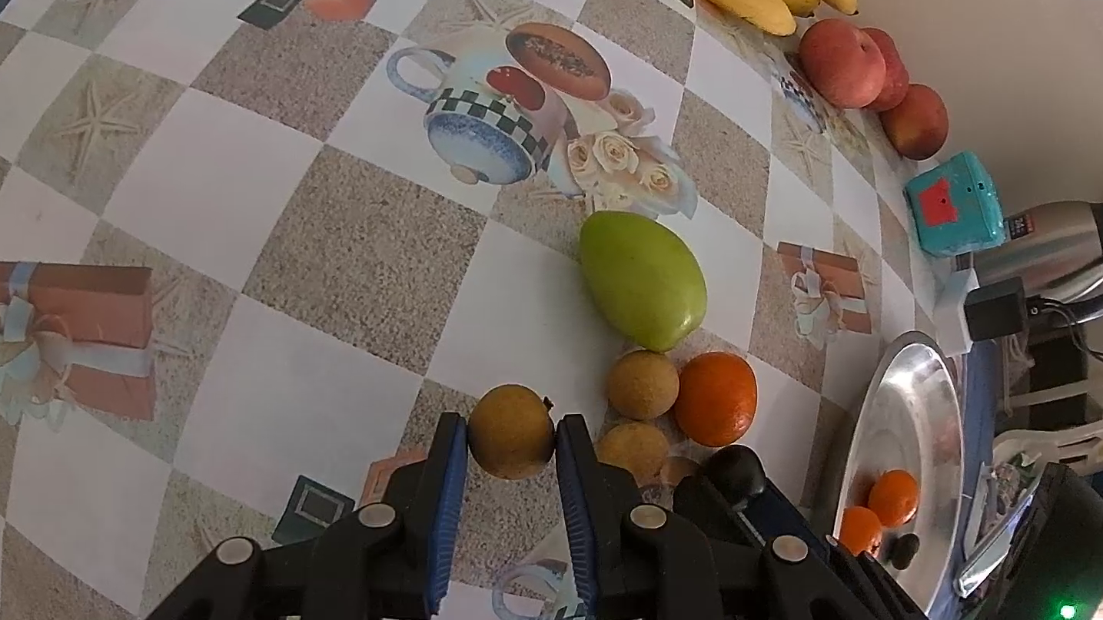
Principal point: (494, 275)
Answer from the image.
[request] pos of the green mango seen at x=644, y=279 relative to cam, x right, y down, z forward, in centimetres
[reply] (4.5, -0.7, 14.7)
